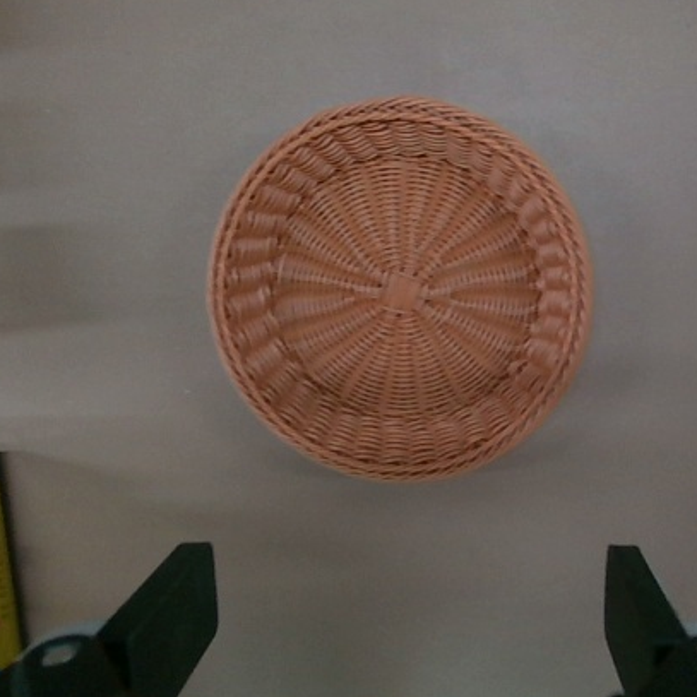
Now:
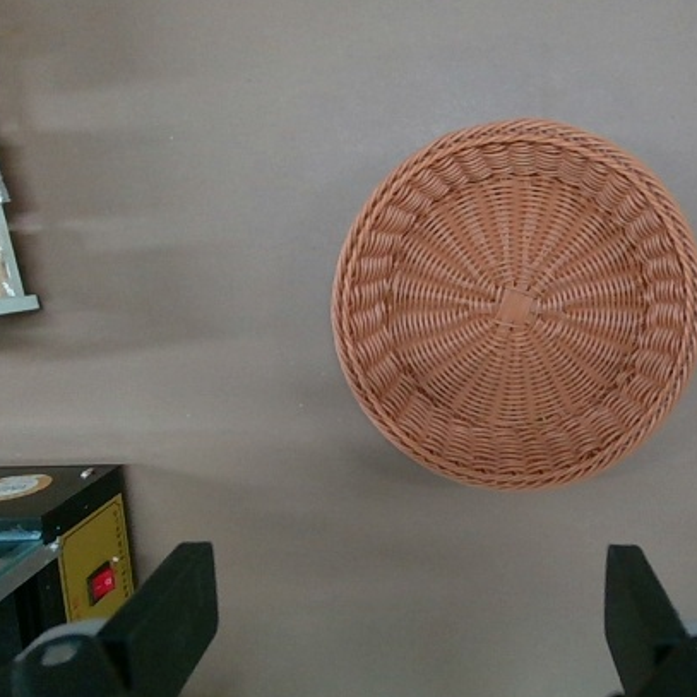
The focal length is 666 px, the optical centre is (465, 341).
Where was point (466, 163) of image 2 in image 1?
[348, 142]
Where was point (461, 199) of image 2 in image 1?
[347, 180]
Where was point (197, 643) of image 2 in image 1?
on the gripper
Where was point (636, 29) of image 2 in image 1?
[528, 8]
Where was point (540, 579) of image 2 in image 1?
[434, 574]
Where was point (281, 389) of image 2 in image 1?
[166, 375]
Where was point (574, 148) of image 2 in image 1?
[455, 127]
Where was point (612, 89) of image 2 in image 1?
[504, 70]
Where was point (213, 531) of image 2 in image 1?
[98, 522]
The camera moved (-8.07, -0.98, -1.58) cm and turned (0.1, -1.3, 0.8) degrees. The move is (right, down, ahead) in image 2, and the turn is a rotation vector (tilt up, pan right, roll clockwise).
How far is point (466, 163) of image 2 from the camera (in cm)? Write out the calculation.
Match in image 1: (348, 142)
Lens distortion: small
Without the rotation = (348, 142) rotated by (-0.1, 1.3, -0.8) degrees = (361, 146)
Disparity in x = 361 - 466 = -105 px
Pixels from centre = 361 - 465 = -104 px
Depth = (focal length * move right - pixels from centre * move ahead) / disparity = (666 * (-8.07) - (-104) * (-1.58)) / (-105) = (-5374.62 - 164.32) / (-105) = -5538.94 / (-105) = 52.8 cm
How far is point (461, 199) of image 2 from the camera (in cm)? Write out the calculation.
Match in image 1: (347, 180)
Lens distortion: small
Without the rotation = (347, 180) rotated by (-0.1, 1.3, -0.8) degrees = (360, 183)
Disparity in x = 360 - 461 = -101 px
Pixels from centre = 360 - 465 = -105 px
Depth = (focal length * move right - pixels from centre * move ahead) / disparity = (666 * (-8.07) - (-105) * (-1.58)) / (-101) = (-5374.62 - 165.9) / (-101) = -5540.52 / (-101) = 54.9 cm
